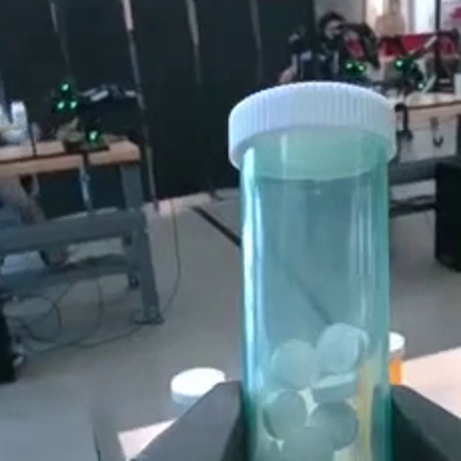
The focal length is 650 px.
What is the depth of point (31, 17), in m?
3.766
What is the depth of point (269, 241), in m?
0.101
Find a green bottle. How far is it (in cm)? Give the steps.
Location: (315, 319)
Edge pixels: (243, 303), (389, 303)
Apparent span = 389 - 243 = 146 px
Actual span: about 2.3 cm
Distance = focal length * actual span / apparent span = 650 * 2.3 / 146 = 10.2 cm
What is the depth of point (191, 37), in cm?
477.7
